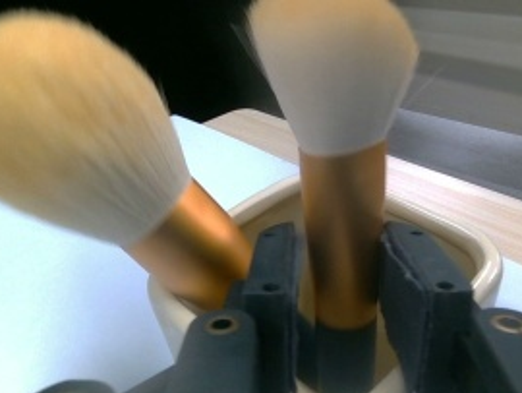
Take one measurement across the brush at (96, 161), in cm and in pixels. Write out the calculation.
Actual span ~ 3.8 cm
Edges: (62, 224), (144, 73)
Span in the image = sqrt((144 - 62)**2 + (224 - 73)**2) = 172 px
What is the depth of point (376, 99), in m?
0.078
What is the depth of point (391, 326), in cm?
8.5
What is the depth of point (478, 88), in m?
1.277
